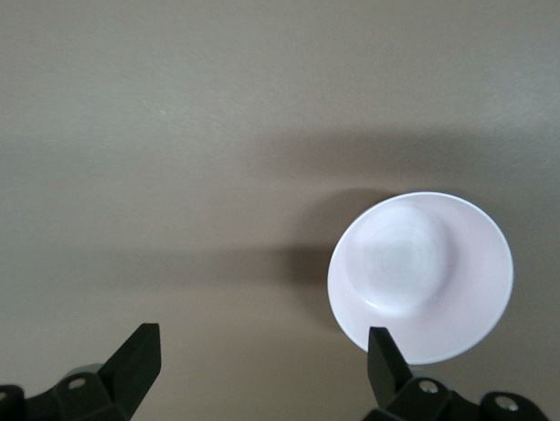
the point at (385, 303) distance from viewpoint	26.7 cm
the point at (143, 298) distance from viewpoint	28.4 cm
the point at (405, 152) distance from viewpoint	25.3 cm
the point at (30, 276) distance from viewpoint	28.5 cm
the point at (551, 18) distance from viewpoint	23.2 cm
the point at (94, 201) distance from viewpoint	27.0 cm
